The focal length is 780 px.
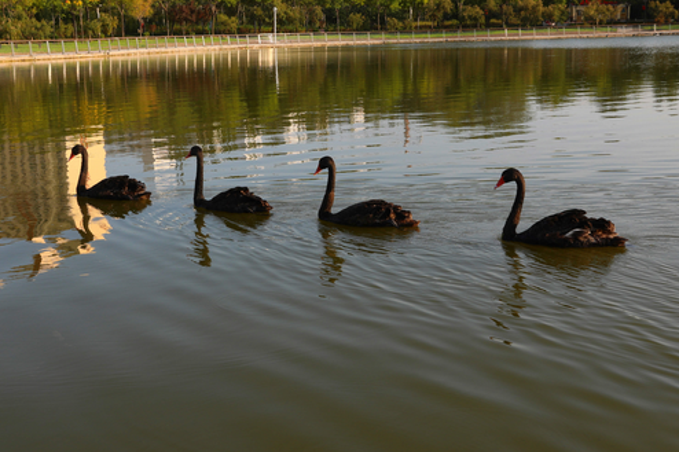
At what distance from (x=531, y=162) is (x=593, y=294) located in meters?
7.00

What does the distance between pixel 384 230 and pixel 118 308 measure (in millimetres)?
3616

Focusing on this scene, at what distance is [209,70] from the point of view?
46308mm

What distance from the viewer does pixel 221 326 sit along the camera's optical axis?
637 centimetres

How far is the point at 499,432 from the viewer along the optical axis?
15.4 ft

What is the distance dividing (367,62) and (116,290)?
47188 mm

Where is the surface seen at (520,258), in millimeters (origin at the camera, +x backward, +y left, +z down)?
(-8244, -1866, 338)

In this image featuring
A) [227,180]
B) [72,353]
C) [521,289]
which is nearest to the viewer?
[72,353]

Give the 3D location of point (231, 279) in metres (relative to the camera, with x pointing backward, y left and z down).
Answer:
(-7.64, 1.07, 0.53)

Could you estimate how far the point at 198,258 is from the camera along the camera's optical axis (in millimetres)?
8424

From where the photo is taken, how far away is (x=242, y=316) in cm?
660

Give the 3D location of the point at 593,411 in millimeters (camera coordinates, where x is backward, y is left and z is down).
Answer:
(-4934, -1545, 1133)

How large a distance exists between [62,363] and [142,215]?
17.2ft

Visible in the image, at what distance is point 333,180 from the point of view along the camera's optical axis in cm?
995

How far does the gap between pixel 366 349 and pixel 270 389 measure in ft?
3.08

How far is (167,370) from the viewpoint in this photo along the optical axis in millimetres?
5547

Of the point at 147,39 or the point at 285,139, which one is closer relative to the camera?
the point at 285,139

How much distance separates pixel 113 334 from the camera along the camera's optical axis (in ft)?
20.4

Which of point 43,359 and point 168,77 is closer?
point 43,359

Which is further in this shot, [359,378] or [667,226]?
[667,226]

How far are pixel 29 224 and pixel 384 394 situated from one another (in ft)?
21.8

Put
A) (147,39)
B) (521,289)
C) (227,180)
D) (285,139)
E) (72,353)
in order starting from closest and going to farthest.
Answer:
(72,353), (521,289), (227,180), (285,139), (147,39)

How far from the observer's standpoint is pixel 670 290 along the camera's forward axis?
23.5 feet
